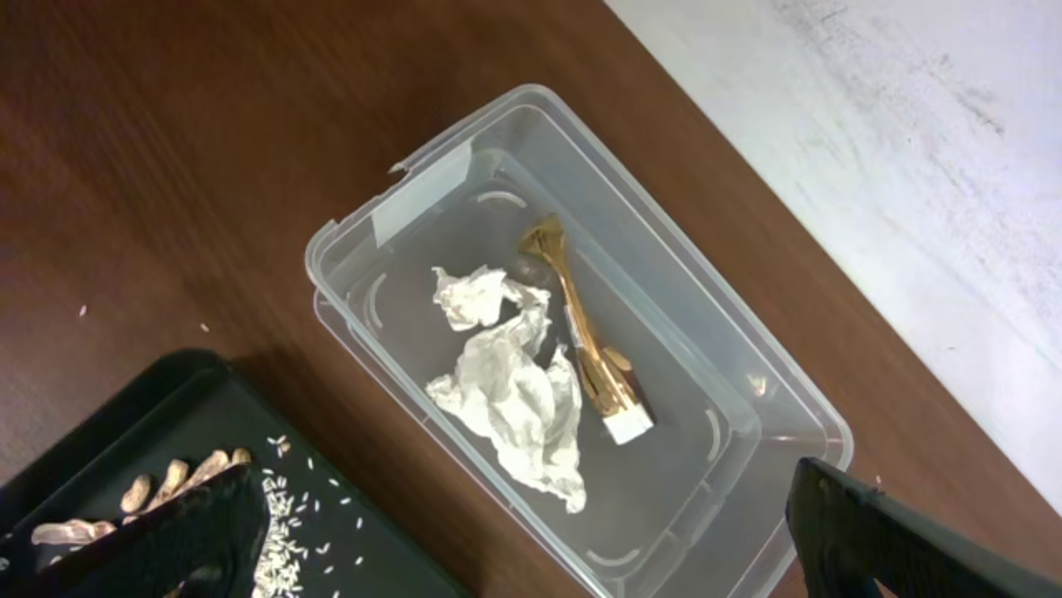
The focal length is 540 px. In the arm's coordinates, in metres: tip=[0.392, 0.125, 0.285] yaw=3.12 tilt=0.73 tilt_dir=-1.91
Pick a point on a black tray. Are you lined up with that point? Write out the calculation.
Black tray: at (186, 412)
Going straight down, the gripper lands at: (417, 443)
Gap right in the image ≈ -0.143 m
Gap up in the image ≈ 0.018 m
Image right, in the arm's axes = (cos(yaw), sin(yaw)) = (cos(3.12), sin(3.12)) = (-1.000, 0.022)
Image up, in the arm's axes = (-sin(yaw), cos(yaw)) = (-0.022, -1.000)
Move = gap right × image right + gap up × image up = -0.143 × (-1.000, 0.022) + 0.018 × (-0.022, -1.000) = (0.143, -0.021) m
Goal = tip + move = (0.392, 0.125) + (0.143, -0.021) = (0.535, 0.104) m
Distance to move = √(0.143² + (-0.021)²) = 0.145 m
Lined up (within 0.02 m)? 0.145 ≥ 0.02, so no
